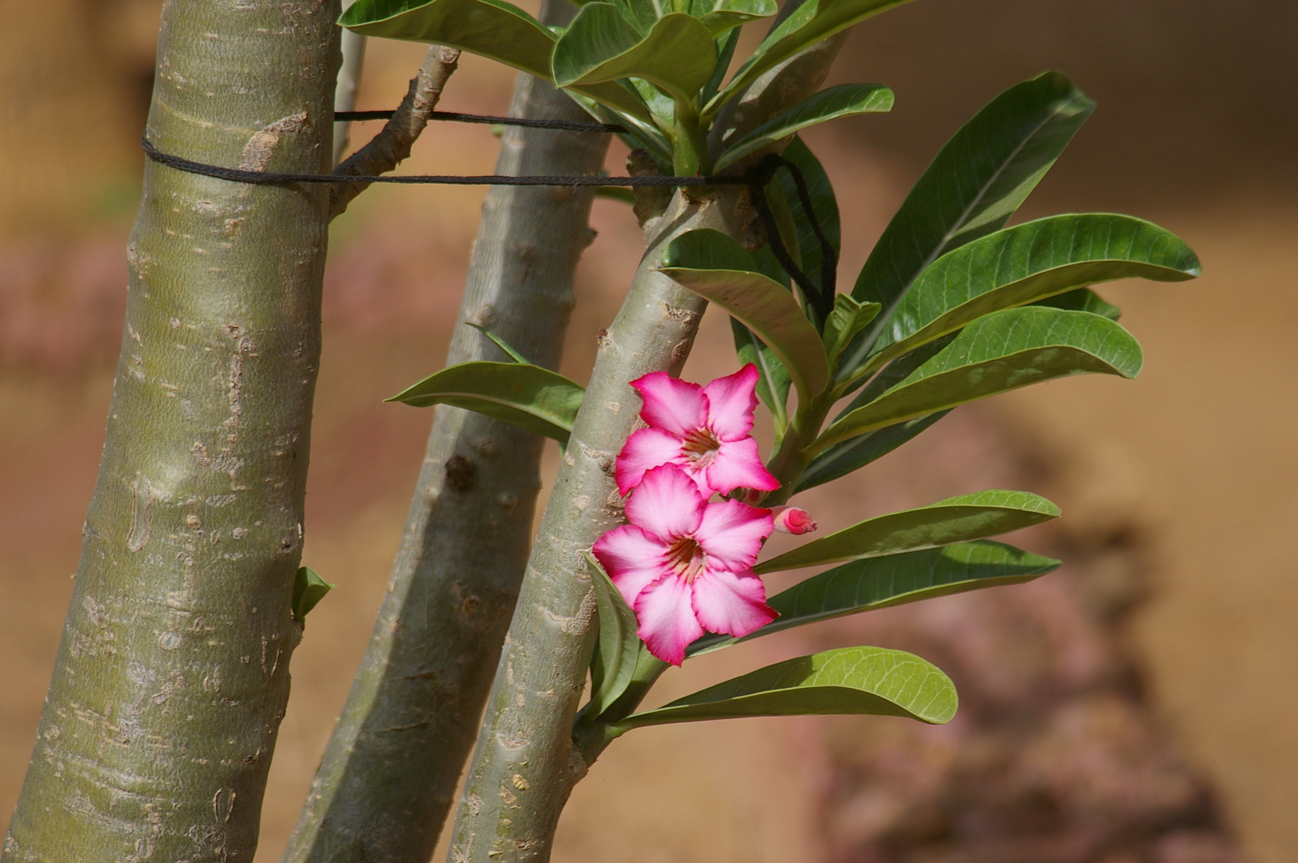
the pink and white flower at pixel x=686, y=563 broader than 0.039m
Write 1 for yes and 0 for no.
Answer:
1
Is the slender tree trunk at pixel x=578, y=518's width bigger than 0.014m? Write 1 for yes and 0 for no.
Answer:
1
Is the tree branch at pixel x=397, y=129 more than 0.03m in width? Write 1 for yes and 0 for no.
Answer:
0
